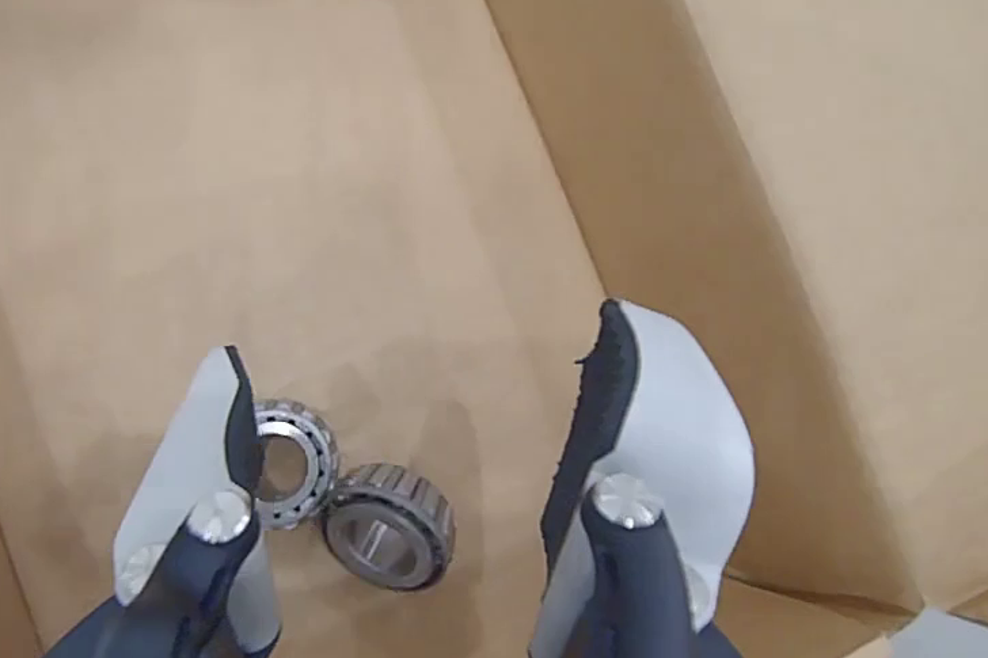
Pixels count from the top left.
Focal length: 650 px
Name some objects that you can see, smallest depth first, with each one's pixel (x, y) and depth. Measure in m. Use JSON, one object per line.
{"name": "metal roller bearing", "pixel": [388, 525], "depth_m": 0.169}
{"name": "metal roller bearing", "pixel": [300, 459], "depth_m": 0.188}

